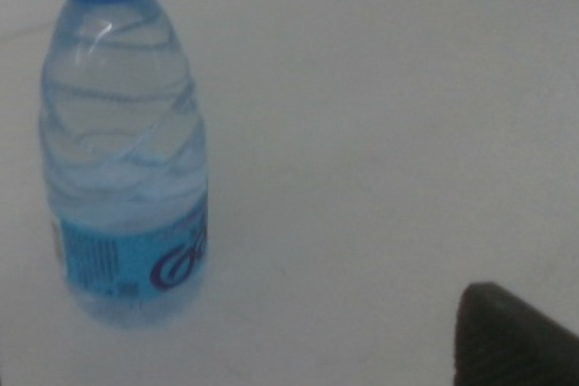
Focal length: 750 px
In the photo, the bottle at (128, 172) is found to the left of the gripper.
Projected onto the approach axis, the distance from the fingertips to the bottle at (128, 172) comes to 16.0 centimetres.
